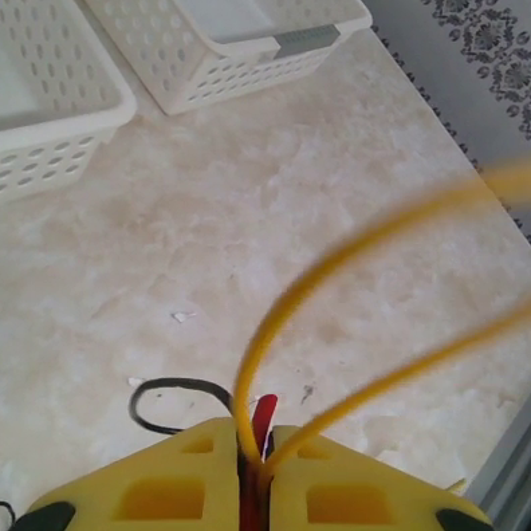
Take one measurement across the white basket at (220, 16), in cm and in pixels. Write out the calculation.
Physical span ≈ 22.4 cm
Opposite edges: (102, 23), (369, 23)
Apparent span = 369 - 102 = 267 px
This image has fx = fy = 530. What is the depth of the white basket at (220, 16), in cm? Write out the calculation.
Distance from the camera = focal length · physical span / apparent span = 530 · 22.4 / 267 = 44.5 cm
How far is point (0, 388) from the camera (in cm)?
26.4
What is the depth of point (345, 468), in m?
0.074
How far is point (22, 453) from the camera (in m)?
0.256
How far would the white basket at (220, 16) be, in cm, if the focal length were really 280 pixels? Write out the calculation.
Distance from the camera = focal length · physical span / apparent span = 280 · 22.4 / 267 = 23.5 cm
